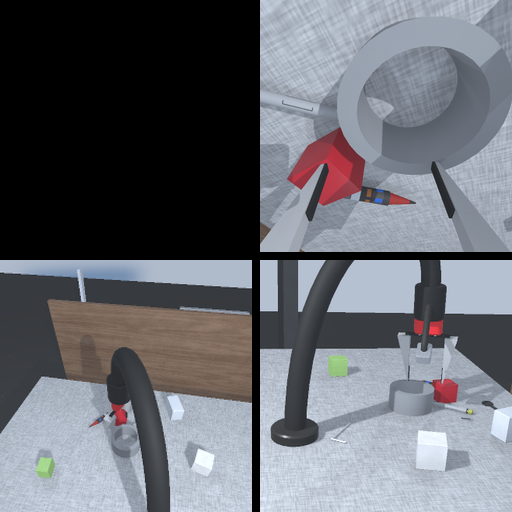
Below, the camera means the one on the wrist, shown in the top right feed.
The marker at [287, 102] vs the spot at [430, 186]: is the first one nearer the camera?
Yes
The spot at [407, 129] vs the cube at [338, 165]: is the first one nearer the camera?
No
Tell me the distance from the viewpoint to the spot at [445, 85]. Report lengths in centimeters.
The camera is 13.7 centimeters from the spot at [445, 85].
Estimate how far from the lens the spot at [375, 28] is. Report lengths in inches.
It's about 4.5 inches away.
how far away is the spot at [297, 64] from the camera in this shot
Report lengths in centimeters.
Close to 12.7 centimeters.
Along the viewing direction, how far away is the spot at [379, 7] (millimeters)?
Maybe 108 millimeters.
